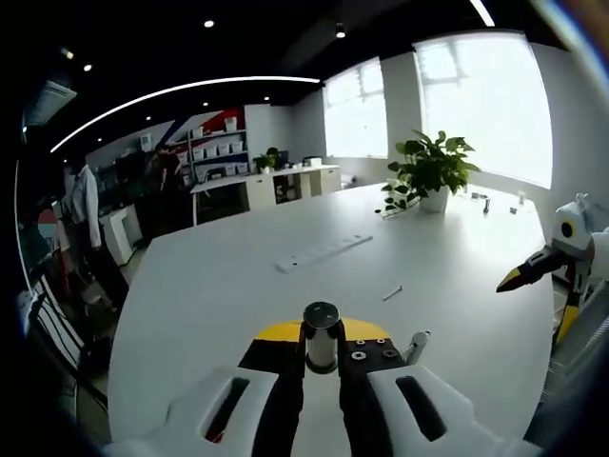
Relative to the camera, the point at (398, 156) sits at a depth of 267 cm.
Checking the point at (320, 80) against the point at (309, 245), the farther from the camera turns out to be the point at (320, 80).
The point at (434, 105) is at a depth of 191 cm.
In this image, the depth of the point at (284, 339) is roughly 9 cm.
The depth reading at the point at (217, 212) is 386 cm.
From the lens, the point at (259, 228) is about 74 cm away.
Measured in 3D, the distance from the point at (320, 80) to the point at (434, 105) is 267 cm.
